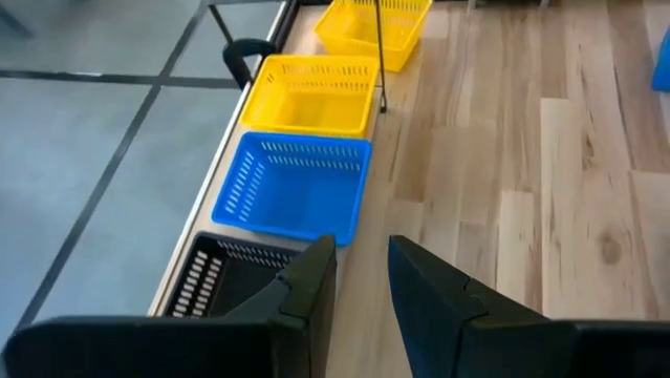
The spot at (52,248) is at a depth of 142.9 cm.
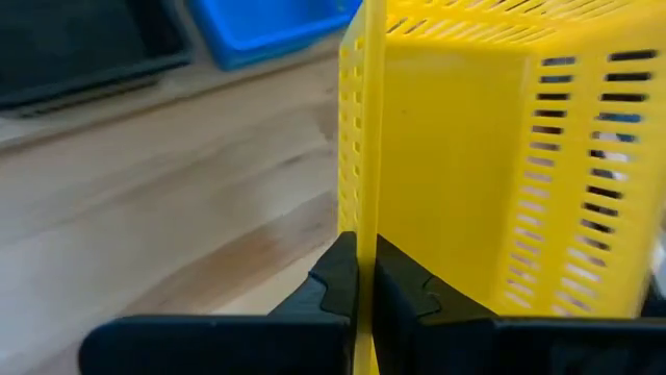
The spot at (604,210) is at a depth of 17.2 cm.
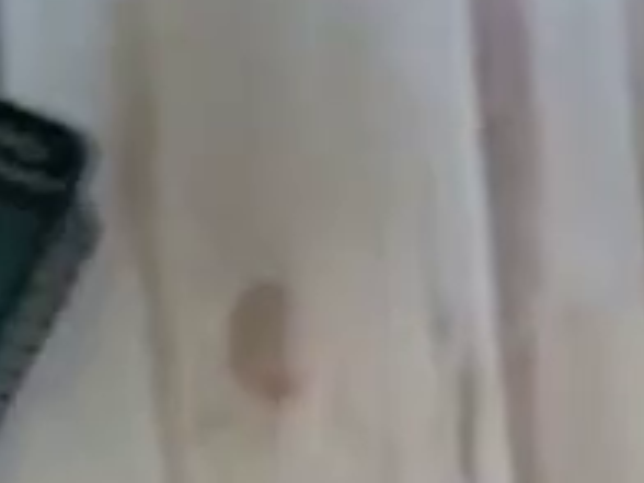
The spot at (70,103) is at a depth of 32.1 cm.
